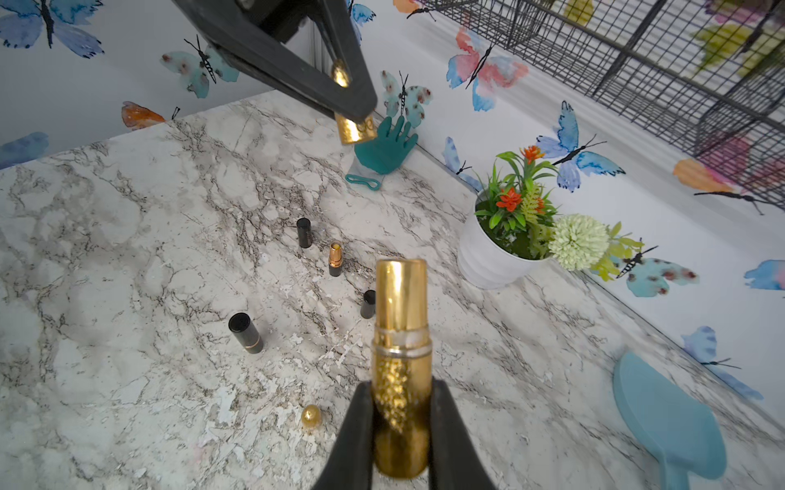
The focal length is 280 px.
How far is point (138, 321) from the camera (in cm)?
32.5
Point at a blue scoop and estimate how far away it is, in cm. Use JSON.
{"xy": [674, 426], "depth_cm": 37.8}
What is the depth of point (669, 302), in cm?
47.1
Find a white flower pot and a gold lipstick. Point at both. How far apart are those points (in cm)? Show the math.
White flower pot: pixel (489, 266), depth: about 38.1 cm
Gold lipstick: pixel (402, 339), depth: about 8.0 cm
Gap across the image: about 12.9 cm
Depth gap = 38.1 - 8.0 = 30.1 cm
Straight-line distance = sqrt(gap across the image^2 + depth gap^2) = sqrt(12.9^2 + 30.1^2) = 32.7 cm
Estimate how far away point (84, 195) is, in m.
0.399
